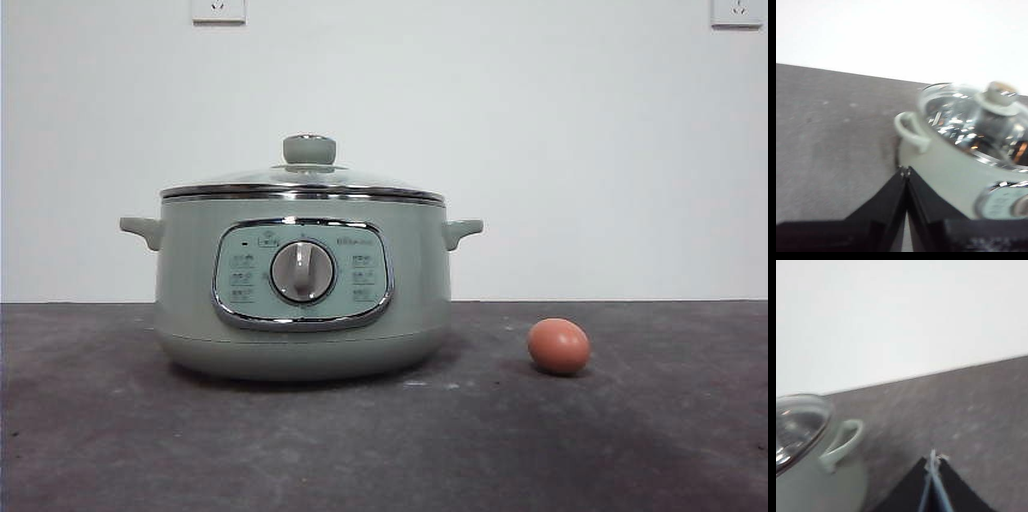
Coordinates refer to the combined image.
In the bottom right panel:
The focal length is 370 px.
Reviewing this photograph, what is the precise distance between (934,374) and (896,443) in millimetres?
256

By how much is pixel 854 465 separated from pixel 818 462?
5.9cm

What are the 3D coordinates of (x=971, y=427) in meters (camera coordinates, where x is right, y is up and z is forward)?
(0.109, -0.065, 0.573)

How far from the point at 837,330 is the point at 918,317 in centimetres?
18.6

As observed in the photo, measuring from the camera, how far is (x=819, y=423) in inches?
19.56

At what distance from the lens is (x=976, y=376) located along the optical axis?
736 mm

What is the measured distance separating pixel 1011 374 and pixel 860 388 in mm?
362

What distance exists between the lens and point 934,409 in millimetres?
668

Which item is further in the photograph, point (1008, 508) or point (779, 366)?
point (779, 366)

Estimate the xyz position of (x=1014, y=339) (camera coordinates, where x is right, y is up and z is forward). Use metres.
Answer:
(0.229, 0.095, 0.737)

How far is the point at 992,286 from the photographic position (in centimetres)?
70.1

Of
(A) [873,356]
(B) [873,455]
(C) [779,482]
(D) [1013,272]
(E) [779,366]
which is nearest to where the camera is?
(C) [779,482]

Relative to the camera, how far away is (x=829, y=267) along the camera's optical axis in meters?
0.770

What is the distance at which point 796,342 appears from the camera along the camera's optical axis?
0.870 m

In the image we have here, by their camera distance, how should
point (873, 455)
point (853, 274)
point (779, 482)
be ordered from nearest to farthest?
point (779, 482), point (873, 455), point (853, 274)

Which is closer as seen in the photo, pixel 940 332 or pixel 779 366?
pixel 940 332

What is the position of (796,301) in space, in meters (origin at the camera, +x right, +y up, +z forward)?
(-0.226, 0.182, 0.823)

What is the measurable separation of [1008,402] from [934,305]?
26.4 centimetres

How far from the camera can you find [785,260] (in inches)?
31.00

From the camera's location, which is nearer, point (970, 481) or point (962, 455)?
point (970, 481)

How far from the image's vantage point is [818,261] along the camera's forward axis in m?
0.770

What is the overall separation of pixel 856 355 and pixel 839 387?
10.1 cm

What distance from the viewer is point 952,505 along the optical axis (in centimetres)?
9.2
